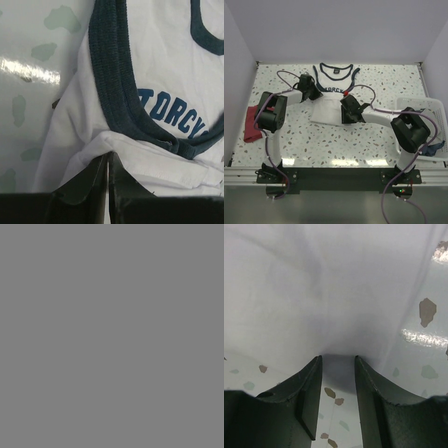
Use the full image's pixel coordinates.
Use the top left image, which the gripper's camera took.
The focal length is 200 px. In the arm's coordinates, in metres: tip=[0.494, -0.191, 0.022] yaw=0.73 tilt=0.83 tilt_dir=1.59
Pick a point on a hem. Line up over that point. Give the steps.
Hem: at (156, 167)
Where the gripper would land: (104, 152)
Error right in the image ~ 0.047 m
Error up in the image ~ -0.022 m
Image right, in the arm's axes = (cos(yaw), sin(yaw)) = (cos(0.73), sin(0.73)) = (0.745, 0.667)
Image up, in the arm's axes = (-sin(yaw), cos(yaw)) = (-0.667, 0.745)
Move = error right * image right + error up * image up = 0.047 * (0.745, 0.667) + (-0.022) * (-0.667, 0.745) = (0.050, 0.015) m
New position = tip + move = (0.494, -0.191) + (0.050, 0.015) = (0.544, -0.176) m
Length of the move = sqrt(0.050**2 + 0.015**2) = 0.052 m
Lined up to begin with (within 0.02 m)? 0.052 >= 0.02, so no
